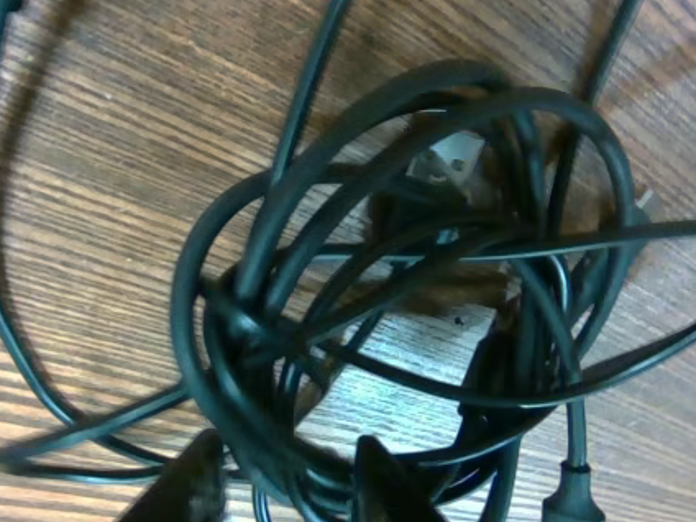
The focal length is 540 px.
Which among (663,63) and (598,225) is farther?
(598,225)

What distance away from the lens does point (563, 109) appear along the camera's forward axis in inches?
4.43

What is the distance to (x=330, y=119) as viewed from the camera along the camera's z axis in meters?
0.108

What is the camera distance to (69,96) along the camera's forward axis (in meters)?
0.091

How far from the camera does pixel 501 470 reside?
142mm

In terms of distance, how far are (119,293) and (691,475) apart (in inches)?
9.95

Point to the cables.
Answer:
(407,288)

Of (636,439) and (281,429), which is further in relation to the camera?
(636,439)

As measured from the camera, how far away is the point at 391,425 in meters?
0.168

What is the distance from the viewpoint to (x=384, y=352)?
0.489 ft

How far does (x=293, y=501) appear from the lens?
11.4cm

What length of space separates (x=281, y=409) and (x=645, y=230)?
0.098 meters

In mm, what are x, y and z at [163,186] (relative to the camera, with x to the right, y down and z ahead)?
(-38, -15, 105)

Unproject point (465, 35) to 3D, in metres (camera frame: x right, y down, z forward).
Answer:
(0.023, -0.044, 0.107)

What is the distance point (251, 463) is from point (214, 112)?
0.072 metres

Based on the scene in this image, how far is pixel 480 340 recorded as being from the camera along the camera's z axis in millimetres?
157

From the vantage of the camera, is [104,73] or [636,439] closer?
[104,73]

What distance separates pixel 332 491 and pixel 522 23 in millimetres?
104
